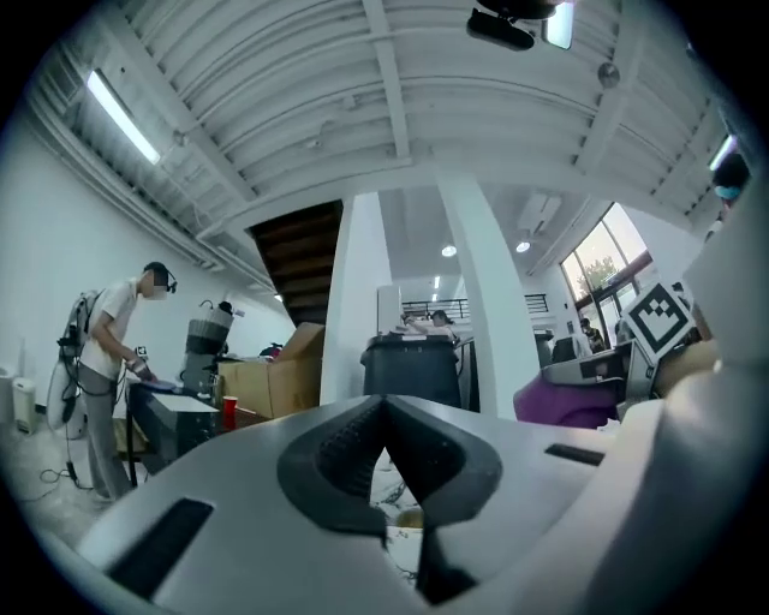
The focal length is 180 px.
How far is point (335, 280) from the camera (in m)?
1.233
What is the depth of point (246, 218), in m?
1.716
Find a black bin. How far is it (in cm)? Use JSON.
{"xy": [421, 368], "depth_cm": 95.2}
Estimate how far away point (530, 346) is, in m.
0.636
